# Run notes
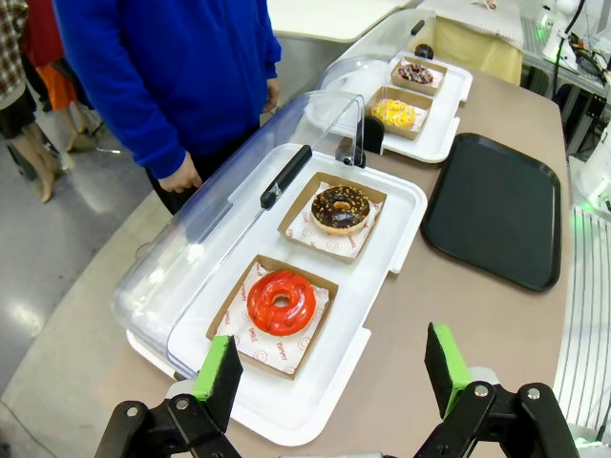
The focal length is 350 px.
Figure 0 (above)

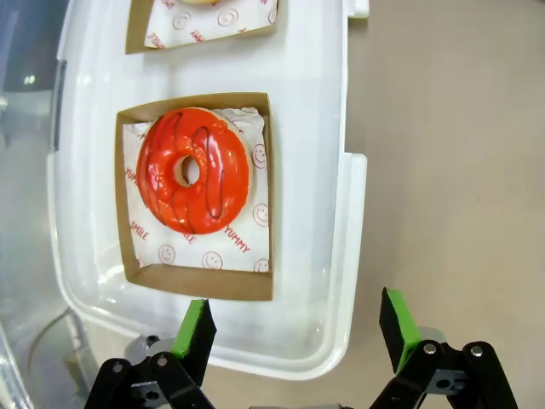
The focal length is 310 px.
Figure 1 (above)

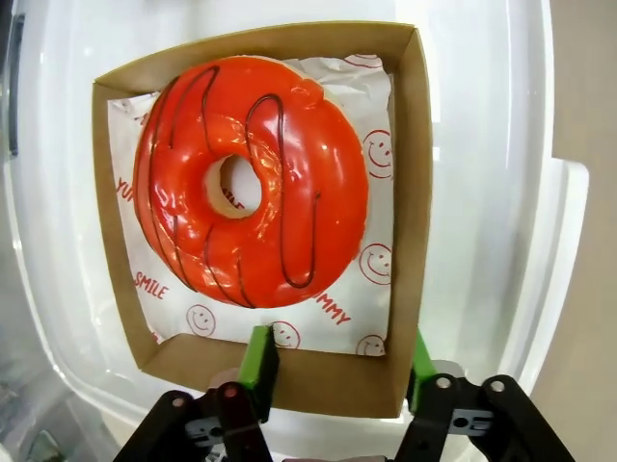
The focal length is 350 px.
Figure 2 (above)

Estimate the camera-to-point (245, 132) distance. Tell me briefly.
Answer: I'd say 10.2 cm.
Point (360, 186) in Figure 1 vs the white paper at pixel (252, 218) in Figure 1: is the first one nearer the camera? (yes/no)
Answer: yes
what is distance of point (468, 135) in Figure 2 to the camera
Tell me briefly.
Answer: Its depth is about 11.7 cm.
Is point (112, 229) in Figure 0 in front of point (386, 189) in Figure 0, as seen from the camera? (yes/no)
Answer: no
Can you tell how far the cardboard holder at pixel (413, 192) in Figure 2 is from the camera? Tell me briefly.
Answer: It's about 10.9 cm away.
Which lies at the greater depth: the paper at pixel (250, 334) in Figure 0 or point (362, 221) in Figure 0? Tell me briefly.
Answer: Point (362, 221) in Figure 0 lies farther out.
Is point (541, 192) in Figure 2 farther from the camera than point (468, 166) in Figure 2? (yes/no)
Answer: no
